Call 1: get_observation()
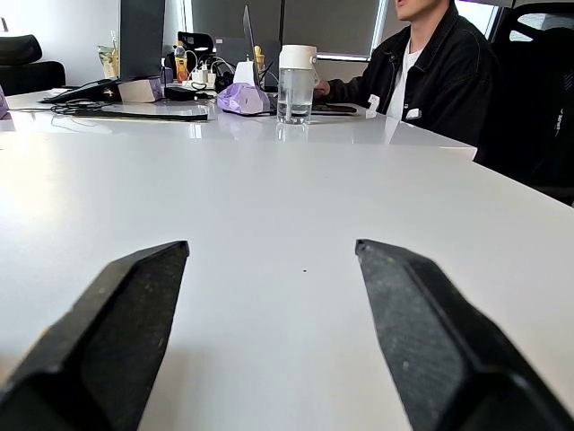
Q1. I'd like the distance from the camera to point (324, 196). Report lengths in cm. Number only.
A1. 28.6

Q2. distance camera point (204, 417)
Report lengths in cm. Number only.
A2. 9.9

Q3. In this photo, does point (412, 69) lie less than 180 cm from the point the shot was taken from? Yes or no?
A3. yes

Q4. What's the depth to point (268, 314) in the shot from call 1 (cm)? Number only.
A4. 14.3

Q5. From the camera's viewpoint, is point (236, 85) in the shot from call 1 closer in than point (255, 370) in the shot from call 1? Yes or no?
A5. no

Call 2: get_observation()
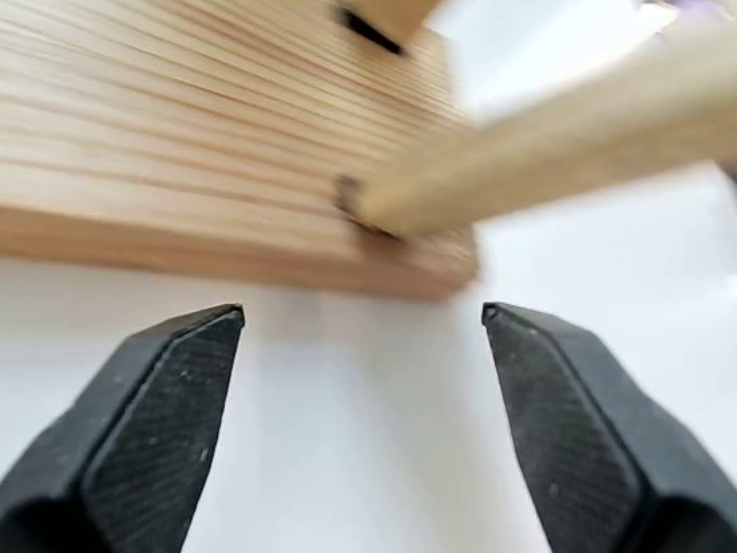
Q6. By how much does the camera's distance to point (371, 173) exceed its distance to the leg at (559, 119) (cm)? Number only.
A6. 4.6

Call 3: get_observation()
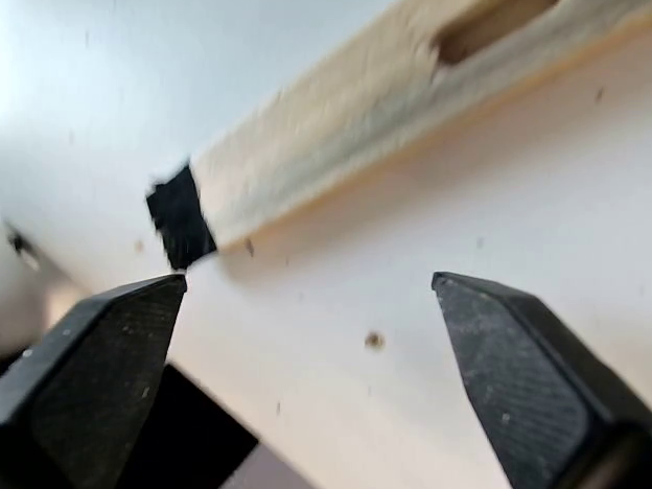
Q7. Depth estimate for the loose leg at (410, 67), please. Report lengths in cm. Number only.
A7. 9.3

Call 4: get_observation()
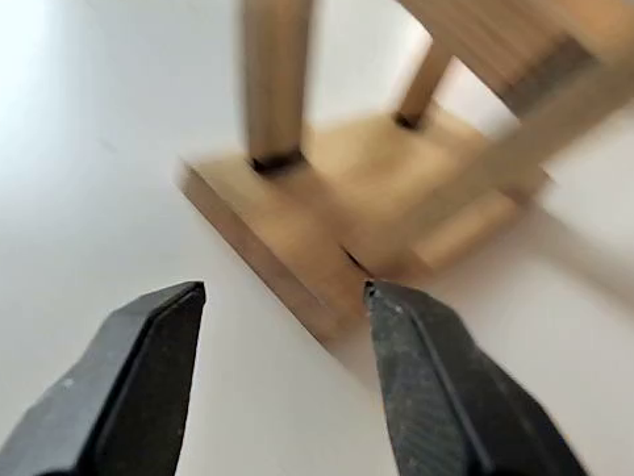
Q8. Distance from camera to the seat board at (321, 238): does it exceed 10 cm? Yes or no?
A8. yes

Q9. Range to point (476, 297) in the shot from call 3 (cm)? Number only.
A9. 7.5

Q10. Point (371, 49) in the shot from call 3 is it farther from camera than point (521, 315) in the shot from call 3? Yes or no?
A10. yes

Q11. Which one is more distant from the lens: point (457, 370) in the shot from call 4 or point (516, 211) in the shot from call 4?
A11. point (516, 211) in the shot from call 4

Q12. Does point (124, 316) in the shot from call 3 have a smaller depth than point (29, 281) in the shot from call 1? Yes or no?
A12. yes

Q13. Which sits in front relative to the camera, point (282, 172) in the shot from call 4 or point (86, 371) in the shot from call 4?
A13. point (86, 371) in the shot from call 4

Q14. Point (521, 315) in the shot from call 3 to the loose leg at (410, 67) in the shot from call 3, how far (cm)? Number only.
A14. 7.2

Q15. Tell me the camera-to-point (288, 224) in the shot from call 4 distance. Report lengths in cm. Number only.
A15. 19.7

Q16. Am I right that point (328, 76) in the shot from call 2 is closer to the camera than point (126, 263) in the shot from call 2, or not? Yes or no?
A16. no

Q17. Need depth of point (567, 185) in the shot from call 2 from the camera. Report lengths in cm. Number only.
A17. 9.2

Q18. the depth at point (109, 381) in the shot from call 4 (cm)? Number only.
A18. 5.8

